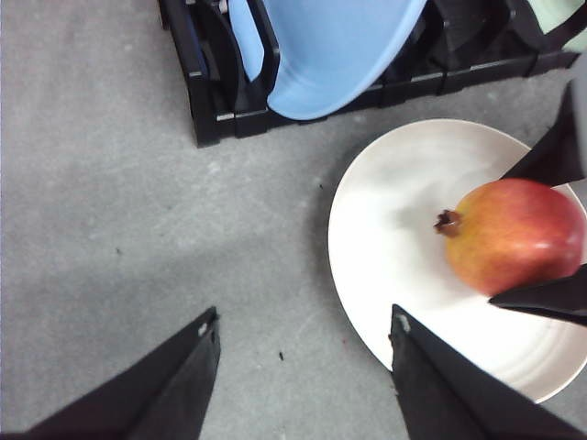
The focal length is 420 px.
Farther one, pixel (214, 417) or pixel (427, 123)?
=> pixel (427, 123)
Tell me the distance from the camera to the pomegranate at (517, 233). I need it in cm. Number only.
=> 22.2
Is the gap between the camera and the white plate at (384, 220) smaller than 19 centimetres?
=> No.
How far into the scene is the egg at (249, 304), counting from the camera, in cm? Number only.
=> Not in this picture.
